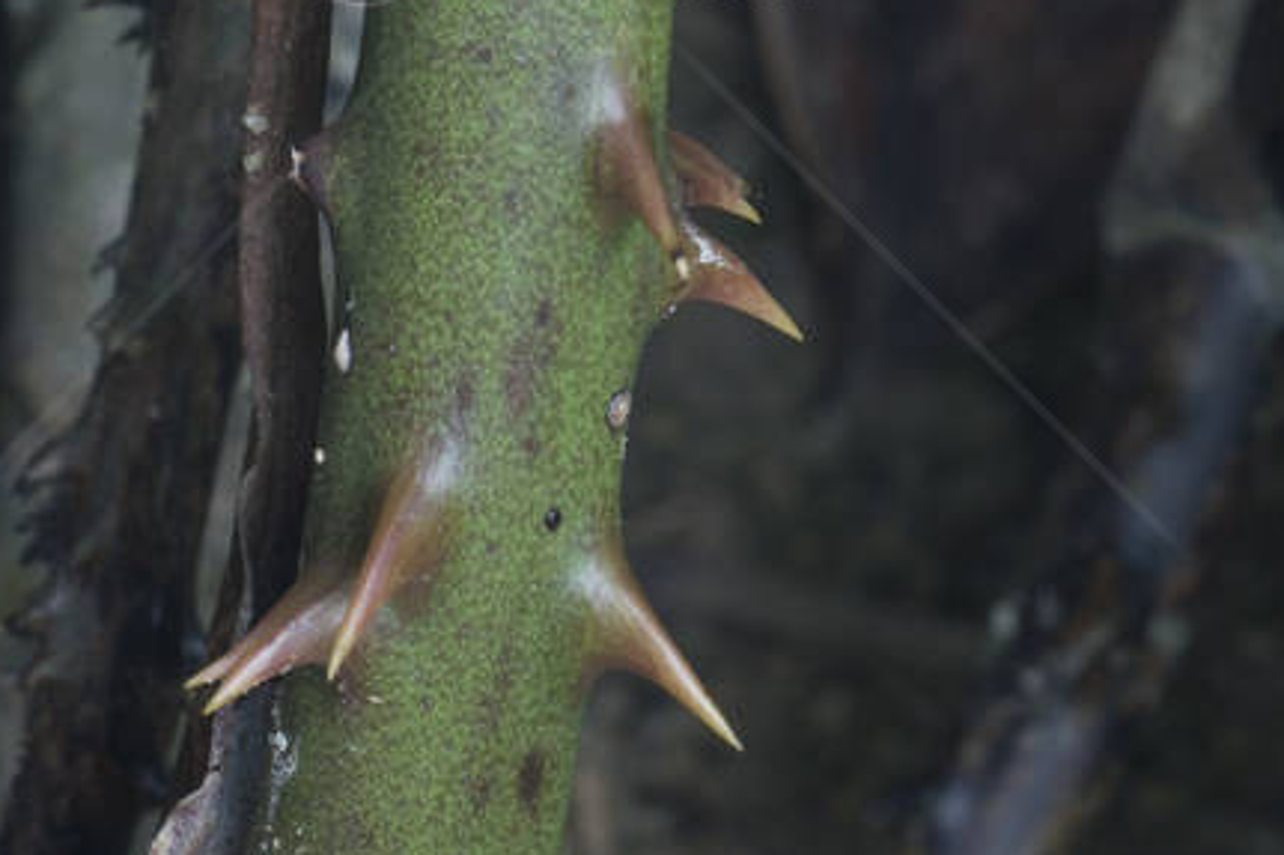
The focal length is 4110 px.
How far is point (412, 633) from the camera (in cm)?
18.1
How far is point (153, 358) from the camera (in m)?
0.211
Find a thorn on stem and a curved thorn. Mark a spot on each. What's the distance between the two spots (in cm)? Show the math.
Thorn on stem: at (642, 639), depth ~ 18.4 cm
Curved thorn: at (394, 543), depth ~ 17.7 cm
Offset across the image ~ 1.2 cm
Depth offset = 18.4 - 17.7 = 0.7 cm
Straight-line distance = sqrt(offset across the image**2 + depth offset**2) = sqrt(1.2**2 + 0.7**2) = 1.4 cm
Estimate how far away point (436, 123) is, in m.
0.178
